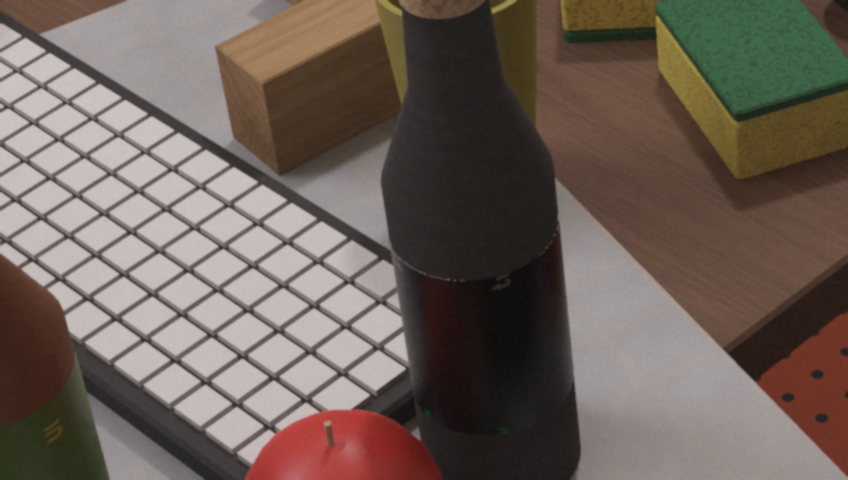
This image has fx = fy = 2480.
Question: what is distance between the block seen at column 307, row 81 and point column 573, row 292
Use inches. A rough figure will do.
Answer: 6

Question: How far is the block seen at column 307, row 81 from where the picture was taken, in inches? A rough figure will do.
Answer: 42

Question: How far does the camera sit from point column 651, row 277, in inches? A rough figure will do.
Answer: 40

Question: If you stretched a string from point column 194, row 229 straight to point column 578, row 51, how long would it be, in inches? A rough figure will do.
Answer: 8

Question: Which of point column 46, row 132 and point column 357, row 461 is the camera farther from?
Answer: point column 46, row 132

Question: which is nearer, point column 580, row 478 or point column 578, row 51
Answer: point column 580, row 478

